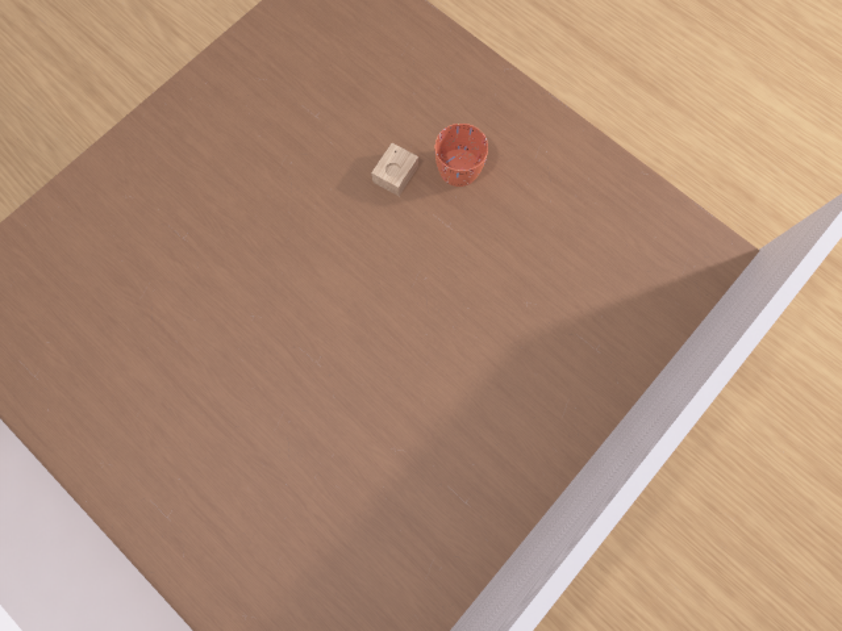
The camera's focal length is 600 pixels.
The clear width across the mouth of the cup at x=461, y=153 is 3.5in.
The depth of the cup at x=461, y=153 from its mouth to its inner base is 2.8in.
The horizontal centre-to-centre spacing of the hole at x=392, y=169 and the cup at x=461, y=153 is 4.8in.
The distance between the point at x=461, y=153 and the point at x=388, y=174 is 5.7in.
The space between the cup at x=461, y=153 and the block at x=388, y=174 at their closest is 1.2in.
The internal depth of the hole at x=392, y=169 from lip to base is 0.3in.
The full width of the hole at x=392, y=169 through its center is 1.1in.
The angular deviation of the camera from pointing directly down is 15 deg.
